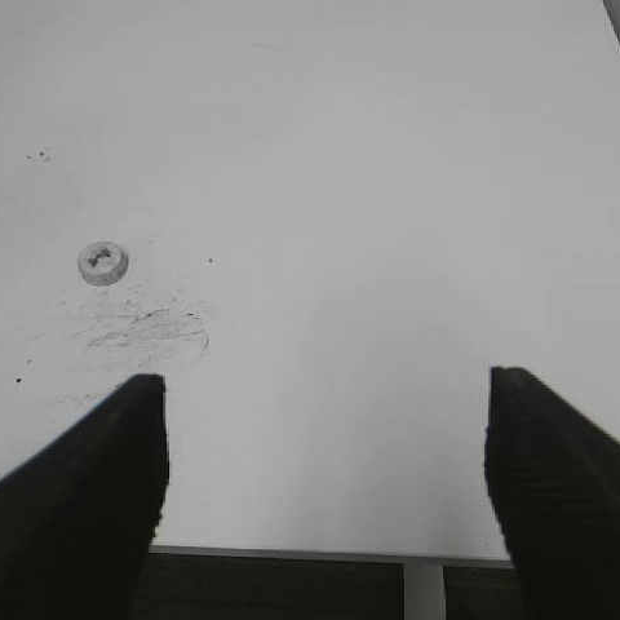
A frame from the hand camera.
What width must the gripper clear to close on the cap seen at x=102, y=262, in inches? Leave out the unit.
1.2
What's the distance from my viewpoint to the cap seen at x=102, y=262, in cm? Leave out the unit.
41.8
